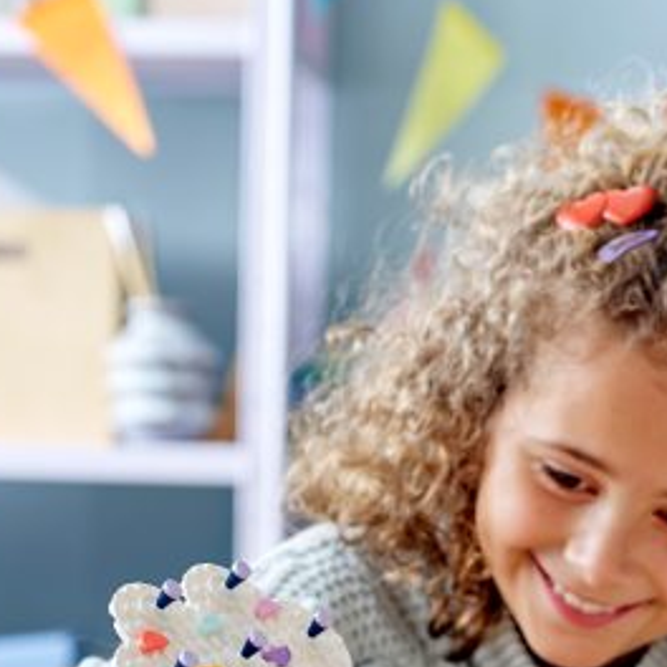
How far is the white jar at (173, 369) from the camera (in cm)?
260.9
